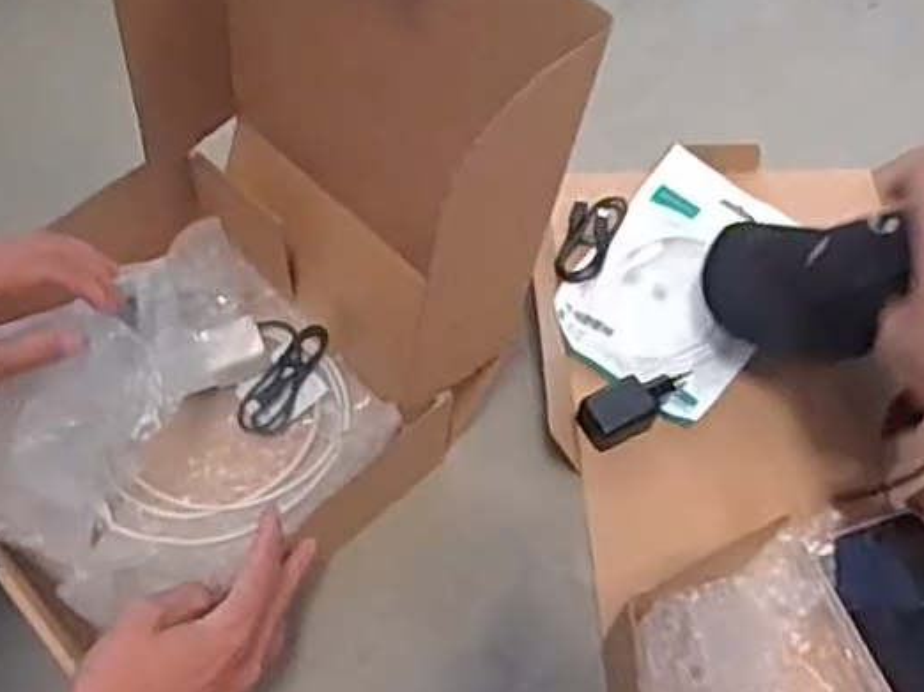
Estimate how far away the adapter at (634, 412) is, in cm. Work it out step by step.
Edges: (580, 431), (681, 378)
Actual size ≈ 7.5 cm
Size in pixels = √((681 - 580)² + (431 - 378)²) = 114 px
Focal length ≈ 1010 px
Depth = focal length × actual size / size in pixels = 1010 × 7.5 / 114 = 66.4 cm
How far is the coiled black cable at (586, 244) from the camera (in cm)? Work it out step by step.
Edges: (603, 197), (574, 283)
Actual size ≈ 6.7 cm
Size in pixels = √((603 - 574)² + (283 - 197)²) = 91 px
Depth = focal length × actual size / size in pixels = 1010 × 6.7 / 91 = 74.4 cm
